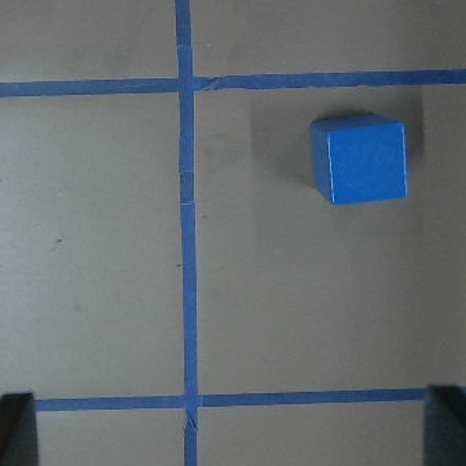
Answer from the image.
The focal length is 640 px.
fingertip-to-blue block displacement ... 0.10 meters right, 0.04 meters up, 0.25 meters forward
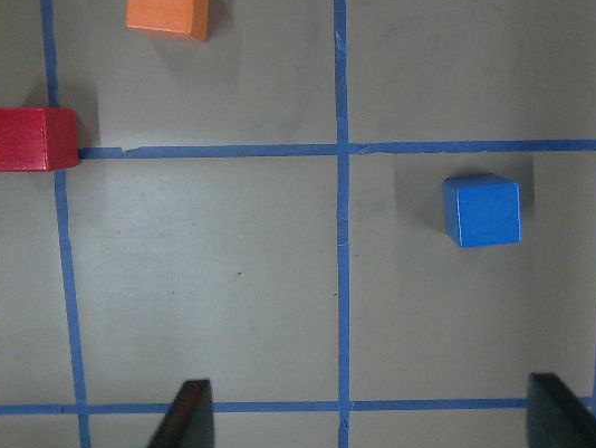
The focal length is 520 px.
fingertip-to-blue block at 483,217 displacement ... 0.11 meters right, 0.02 meters up, 0.25 meters forward
